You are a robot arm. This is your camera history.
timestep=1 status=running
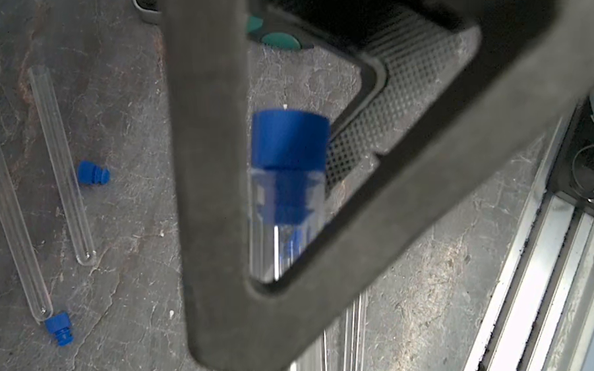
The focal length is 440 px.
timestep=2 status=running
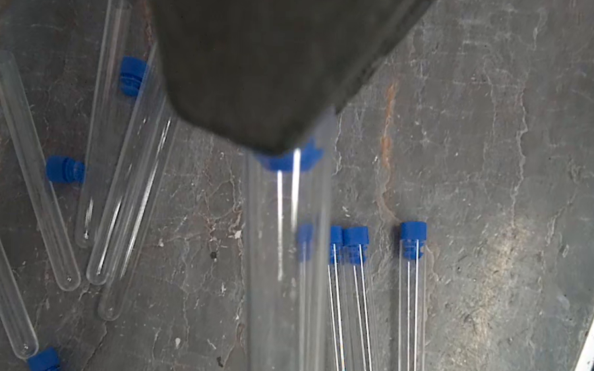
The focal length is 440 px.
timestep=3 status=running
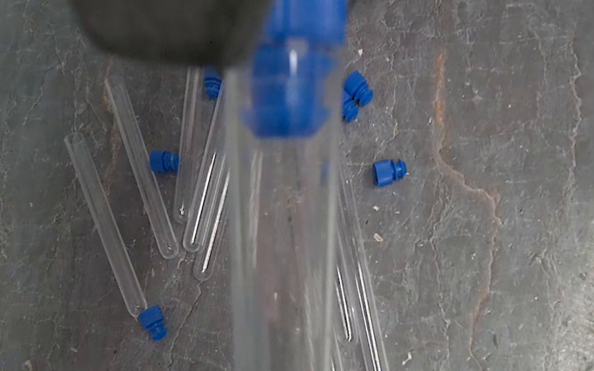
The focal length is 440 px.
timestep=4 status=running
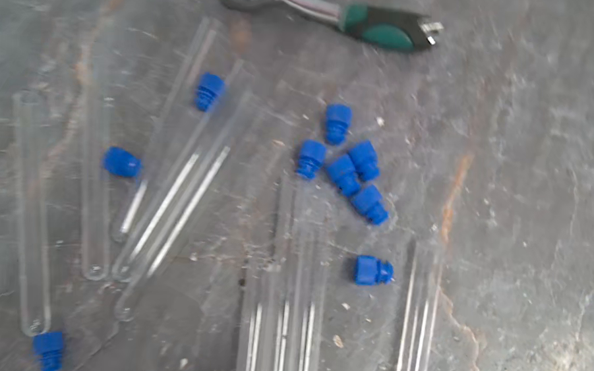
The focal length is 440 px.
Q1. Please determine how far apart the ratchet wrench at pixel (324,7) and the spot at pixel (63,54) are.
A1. About 18.5 cm

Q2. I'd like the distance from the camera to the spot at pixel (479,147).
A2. About 27.8 cm

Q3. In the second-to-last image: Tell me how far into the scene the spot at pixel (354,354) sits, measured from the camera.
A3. About 27.3 cm

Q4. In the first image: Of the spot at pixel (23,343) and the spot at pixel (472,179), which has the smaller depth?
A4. The spot at pixel (472,179)

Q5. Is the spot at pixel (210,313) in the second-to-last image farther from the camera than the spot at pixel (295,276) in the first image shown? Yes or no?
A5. Yes

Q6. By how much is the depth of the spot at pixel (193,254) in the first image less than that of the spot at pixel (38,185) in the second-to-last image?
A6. 29.9 cm

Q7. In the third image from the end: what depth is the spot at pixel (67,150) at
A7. About 28.2 cm

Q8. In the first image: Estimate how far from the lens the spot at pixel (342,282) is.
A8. About 6.4 cm

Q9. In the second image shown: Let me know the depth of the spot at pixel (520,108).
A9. About 29.2 cm

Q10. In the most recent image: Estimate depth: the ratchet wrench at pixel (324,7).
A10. About 31.2 cm

